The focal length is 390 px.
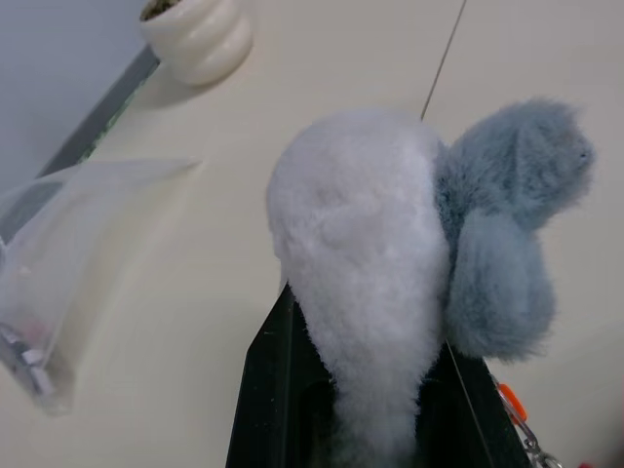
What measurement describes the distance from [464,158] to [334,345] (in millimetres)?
36

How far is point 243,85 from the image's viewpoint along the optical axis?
1.231 feet

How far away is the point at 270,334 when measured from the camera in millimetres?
66

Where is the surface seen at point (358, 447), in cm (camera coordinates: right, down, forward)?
(0.8, 3.5, 6.2)

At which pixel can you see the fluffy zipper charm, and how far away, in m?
(391,263), 0.060 m

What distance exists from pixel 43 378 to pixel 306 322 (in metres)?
0.28

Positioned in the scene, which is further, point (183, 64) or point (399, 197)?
point (183, 64)

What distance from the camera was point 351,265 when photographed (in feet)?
0.20

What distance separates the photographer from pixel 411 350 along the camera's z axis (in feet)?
0.19

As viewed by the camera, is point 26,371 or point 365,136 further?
point 26,371

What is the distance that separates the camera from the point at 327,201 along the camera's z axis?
0.07m

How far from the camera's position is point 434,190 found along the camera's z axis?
6.4 cm

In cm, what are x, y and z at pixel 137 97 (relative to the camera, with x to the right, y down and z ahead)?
(-22.3, -17.9, 49.1)

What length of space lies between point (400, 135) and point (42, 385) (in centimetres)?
30.4

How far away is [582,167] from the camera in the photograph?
0.05 meters

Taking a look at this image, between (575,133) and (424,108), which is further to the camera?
(424,108)

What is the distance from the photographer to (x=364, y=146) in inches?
2.68
